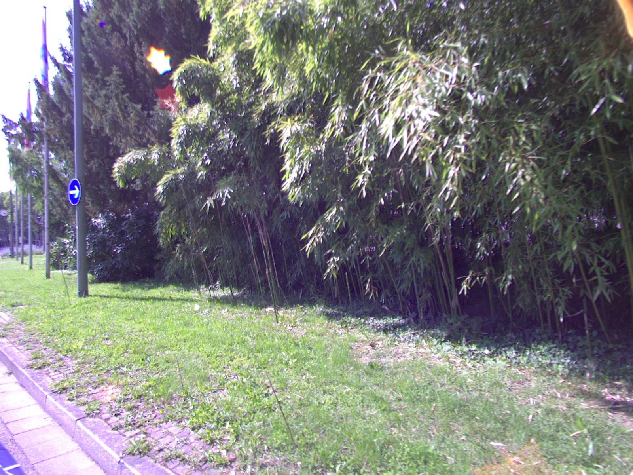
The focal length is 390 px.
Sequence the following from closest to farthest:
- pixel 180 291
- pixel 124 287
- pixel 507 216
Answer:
1. pixel 507 216
2. pixel 180 291
3. pixel 124 287

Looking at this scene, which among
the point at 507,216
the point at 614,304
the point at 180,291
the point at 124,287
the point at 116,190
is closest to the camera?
the point at 507,216

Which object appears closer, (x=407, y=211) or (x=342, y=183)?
(x=342, y=183)

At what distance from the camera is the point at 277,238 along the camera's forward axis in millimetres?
7762

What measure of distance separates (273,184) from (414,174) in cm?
281

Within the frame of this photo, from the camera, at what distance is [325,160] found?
5.68 m

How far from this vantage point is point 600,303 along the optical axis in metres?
5.17

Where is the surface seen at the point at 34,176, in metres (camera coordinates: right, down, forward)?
(-14.22, -2.99, 19.08)

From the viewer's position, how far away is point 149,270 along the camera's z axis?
1259cm

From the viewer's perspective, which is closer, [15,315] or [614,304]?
[614,304]

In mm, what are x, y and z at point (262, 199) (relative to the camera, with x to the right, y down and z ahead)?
(-943, -647, 6843)

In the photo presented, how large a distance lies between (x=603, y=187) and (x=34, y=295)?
1183cm

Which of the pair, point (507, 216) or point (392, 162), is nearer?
point (507, 216)

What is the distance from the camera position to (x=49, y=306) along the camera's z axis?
312 inches

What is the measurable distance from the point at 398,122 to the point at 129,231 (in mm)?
10624

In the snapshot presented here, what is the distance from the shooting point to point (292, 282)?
783 cm

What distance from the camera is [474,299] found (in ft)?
24.0

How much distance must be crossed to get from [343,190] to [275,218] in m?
1.88

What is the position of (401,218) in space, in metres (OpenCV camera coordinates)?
(1.19, -0.26, 5.66)

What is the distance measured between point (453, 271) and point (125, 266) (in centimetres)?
993

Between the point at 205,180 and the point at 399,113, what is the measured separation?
20.0 ft

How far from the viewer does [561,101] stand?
3.32m

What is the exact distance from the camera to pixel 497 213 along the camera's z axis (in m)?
4.00
